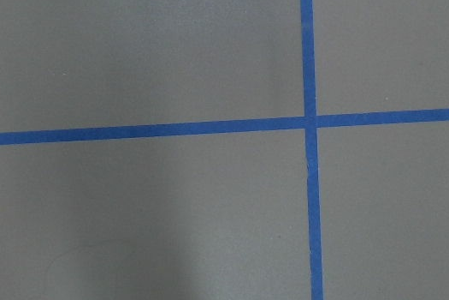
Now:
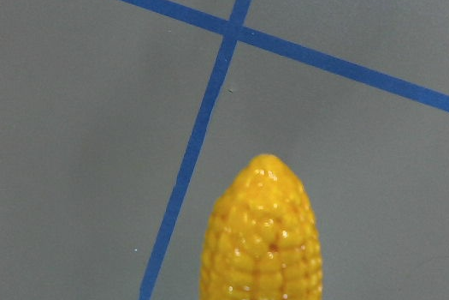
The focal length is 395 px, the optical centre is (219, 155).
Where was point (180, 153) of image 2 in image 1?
out of view
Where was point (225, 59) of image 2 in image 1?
out of view
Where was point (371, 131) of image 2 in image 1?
out of view
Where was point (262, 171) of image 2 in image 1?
out of view
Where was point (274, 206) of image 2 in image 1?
out of view
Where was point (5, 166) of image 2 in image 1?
out of view
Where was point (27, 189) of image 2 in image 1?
out of view
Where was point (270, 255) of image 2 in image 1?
out of view
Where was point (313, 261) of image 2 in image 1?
out of view
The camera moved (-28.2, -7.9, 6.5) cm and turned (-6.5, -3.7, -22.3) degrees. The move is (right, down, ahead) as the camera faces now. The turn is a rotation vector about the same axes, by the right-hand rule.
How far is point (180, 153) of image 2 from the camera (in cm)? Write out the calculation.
Match in image 1: out of view, so can't triangulate
Depth ≈ 28.3 cm
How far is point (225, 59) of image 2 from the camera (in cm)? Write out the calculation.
Match in image 1: out of view, so can't triangulate
Depth ≈ 26.9 cm
